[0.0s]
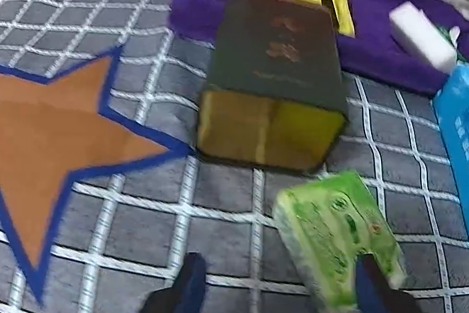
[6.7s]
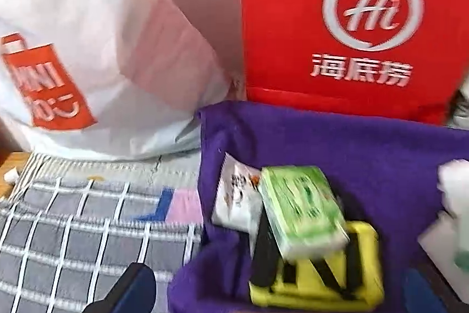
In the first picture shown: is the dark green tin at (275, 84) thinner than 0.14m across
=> yes
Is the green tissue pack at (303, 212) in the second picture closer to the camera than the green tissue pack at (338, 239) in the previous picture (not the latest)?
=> no
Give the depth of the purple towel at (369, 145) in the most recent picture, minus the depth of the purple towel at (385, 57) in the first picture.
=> 0.080m
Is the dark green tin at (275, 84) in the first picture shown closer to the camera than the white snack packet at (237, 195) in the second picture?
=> yes
